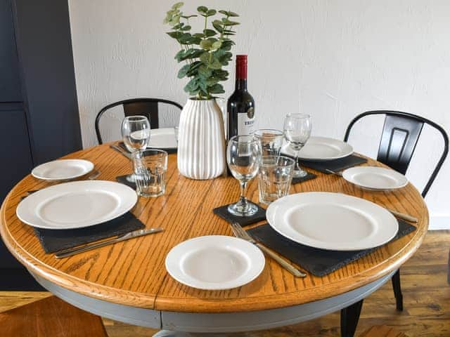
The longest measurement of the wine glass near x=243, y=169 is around 0.18 m.
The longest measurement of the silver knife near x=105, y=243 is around 0.22 m.
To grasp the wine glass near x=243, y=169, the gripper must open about 0.06 m.
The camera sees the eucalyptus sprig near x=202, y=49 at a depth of 1.48 m.
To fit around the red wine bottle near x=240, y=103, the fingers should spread 0.06 m.
